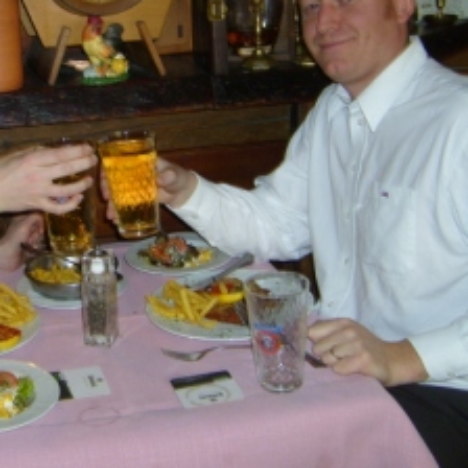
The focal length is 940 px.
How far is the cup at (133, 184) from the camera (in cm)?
140.0
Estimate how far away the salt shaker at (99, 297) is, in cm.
146.0
